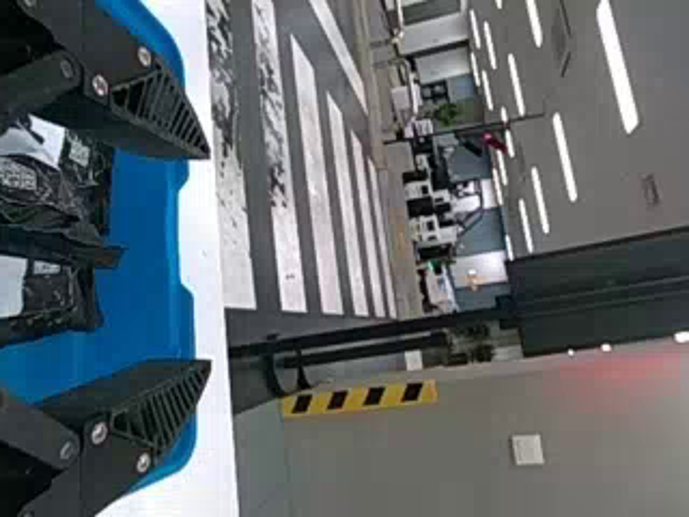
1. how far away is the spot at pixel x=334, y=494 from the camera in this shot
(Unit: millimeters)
2291 mm
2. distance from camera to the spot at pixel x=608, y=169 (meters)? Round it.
4.75 m
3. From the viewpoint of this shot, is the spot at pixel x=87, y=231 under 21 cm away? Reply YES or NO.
NO
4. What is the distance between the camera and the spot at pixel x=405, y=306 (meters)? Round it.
7.14 m
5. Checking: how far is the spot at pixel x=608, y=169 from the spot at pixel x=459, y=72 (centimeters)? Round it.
434 cm
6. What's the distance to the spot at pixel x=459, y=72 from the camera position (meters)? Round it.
8.29 m
